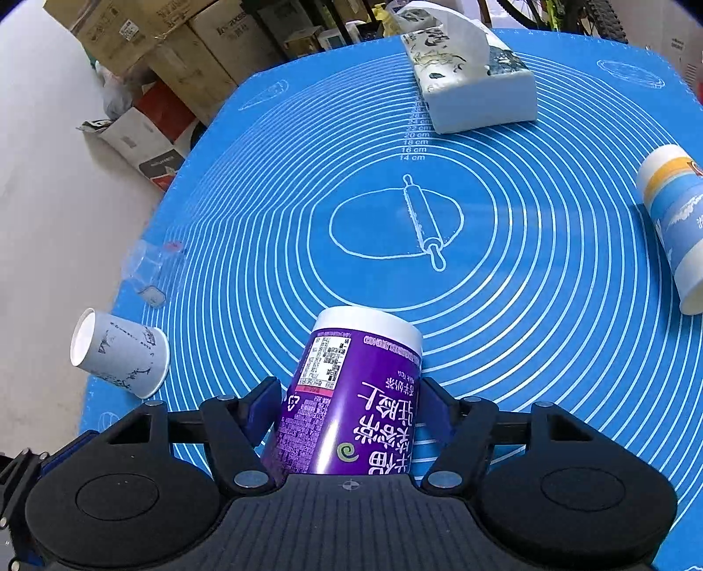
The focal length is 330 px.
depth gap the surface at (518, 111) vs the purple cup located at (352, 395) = 3 in.
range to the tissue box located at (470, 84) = 7 in.
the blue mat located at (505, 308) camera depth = 7 in.
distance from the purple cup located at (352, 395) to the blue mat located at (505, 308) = 4 in.
